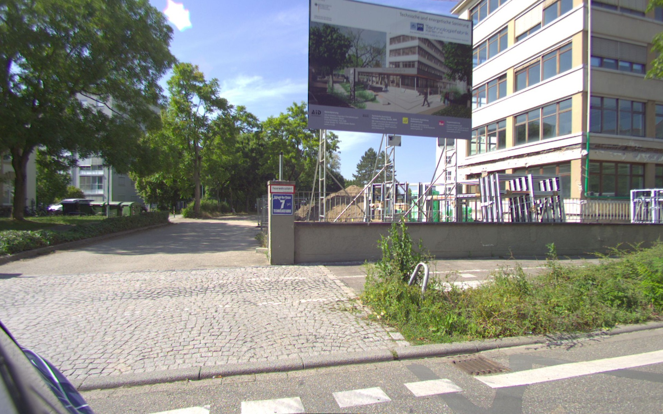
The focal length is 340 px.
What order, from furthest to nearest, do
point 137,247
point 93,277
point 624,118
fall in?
point 624,118, point 137,247, point 93,277

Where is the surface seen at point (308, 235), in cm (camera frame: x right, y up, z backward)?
(-44, -70, -849)

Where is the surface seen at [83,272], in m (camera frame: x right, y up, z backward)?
(-5.13, -1.38, -7.27)

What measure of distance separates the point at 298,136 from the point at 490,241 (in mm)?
25579

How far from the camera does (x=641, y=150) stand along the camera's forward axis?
23.1 metres

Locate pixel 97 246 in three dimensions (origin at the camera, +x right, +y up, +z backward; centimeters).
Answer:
(-750, -131, -1131)

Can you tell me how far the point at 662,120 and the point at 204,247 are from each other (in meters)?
32.9

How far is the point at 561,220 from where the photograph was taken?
11948 millimetres

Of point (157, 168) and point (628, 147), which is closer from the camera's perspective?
point (157, 168)

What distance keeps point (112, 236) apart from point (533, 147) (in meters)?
27.2

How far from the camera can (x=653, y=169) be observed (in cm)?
2346

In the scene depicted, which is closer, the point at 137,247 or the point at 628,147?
the point at 137,247

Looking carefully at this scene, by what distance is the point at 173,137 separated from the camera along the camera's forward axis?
110 feet

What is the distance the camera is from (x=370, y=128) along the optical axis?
31.0 ft

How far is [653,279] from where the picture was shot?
17.3 feet

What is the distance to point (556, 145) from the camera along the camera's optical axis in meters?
23.7

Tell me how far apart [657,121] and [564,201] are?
19.4 metres

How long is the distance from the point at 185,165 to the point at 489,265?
30.3 metres

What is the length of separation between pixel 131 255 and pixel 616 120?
36.0 m

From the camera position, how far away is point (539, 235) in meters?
10.1

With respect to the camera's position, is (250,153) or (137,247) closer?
(137,247)

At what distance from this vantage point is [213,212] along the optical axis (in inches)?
1603

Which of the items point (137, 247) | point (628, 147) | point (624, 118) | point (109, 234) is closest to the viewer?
point (137, 247)
